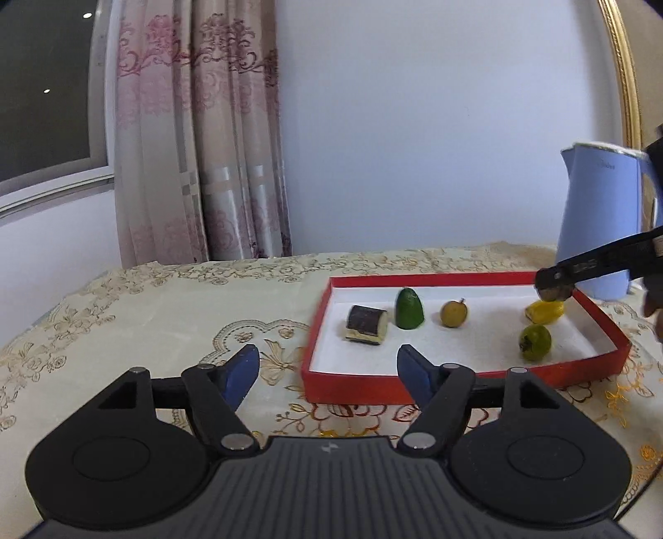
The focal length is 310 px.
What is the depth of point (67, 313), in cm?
39.3
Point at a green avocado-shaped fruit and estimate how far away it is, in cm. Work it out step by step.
Pixel: (408, 309)
Edge pixels: (409, 288), (409, 329)
Size in pixels = 329 - 288 = 41 px
Real size ≈ 4.4 cm
Depth = focal length * real size / size in pixels = 310 * 4.4 / 41 = 33.3 cm
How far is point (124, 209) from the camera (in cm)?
72.6
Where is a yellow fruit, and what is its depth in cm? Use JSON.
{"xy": [542, 311], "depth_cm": 29.2}
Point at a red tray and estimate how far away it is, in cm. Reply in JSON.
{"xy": [330, 382], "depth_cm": 22.1}
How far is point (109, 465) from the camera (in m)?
0.042
